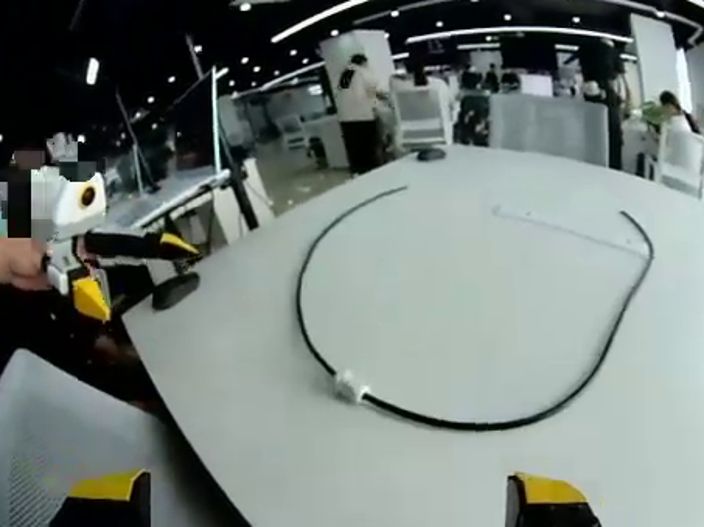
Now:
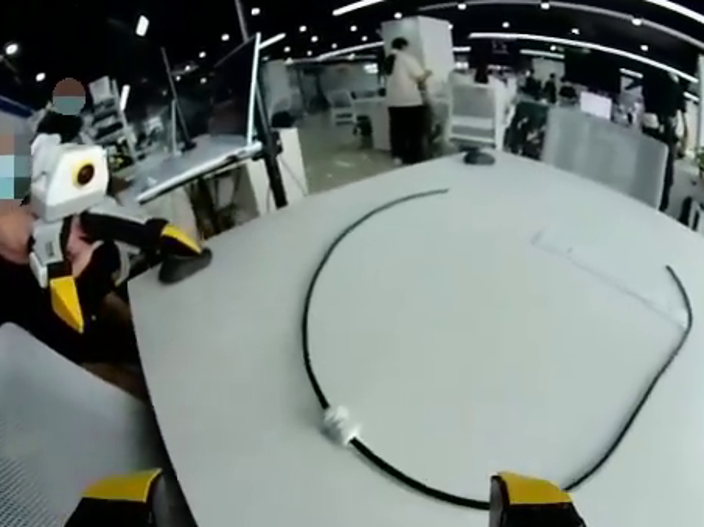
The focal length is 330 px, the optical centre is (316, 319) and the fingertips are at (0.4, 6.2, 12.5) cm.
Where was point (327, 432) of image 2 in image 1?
[340, 395]
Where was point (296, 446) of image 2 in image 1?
[312, 413]
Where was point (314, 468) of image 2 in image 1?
[334, 427]
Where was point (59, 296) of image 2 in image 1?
[85, 293]
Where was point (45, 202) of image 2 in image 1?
[56, 223]
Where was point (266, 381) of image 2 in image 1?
[273, 366]
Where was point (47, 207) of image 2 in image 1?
[58, 227]
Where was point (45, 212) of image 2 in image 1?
[56, 232]
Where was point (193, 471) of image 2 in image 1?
[219, 458]
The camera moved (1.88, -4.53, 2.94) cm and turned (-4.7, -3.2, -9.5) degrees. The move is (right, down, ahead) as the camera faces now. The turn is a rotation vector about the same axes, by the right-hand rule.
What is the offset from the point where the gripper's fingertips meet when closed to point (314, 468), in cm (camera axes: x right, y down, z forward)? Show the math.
Same point in image 1: (334, 427)
Lens distortion: too large to triangulate
Estimated depth ≈ 23.7 cm
Right of the camera ≈ -0.1 cm
Down from the camera ≈ 11.6 cm
From the fingertips = (right, down, depth) − fingertips = (-0.1, 11.6, 23.7) − (0.4, 6.2, 12.5) = (-0.5, 5.4, 11.2) cm
Between the fingers? no
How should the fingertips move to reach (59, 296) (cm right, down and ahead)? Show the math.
Same point in image 1: (85, 293)
Lens distortion: too large to triangulate
Estimated depth ≈ 18.1 cm
Right of the camera ≈ -18.1 cm
Down from the camera ≈ -1.6 cm
From the fingertips = (right, down, depth) − fingertips = (-18.1, -1.6, 18.1) − (0.4, 6.2, 12.5) = (-18.5, -7.8, 5.6) cm
Between the fingers? no
